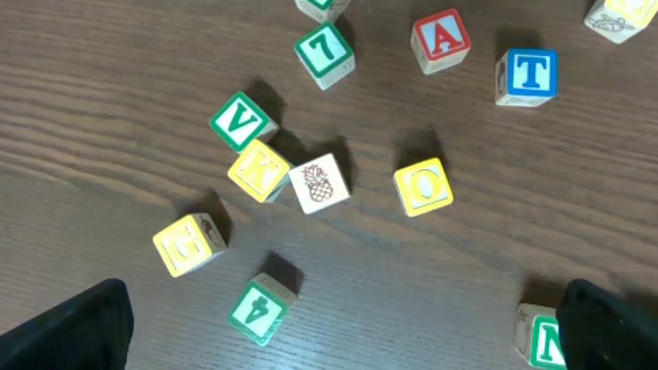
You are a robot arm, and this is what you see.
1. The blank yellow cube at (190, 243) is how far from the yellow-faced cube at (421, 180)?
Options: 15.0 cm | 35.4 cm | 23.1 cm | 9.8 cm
15.0 cm
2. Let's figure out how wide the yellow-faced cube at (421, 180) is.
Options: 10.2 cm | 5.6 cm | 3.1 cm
3.1 cm
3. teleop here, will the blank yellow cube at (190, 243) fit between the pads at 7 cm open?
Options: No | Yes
Yes
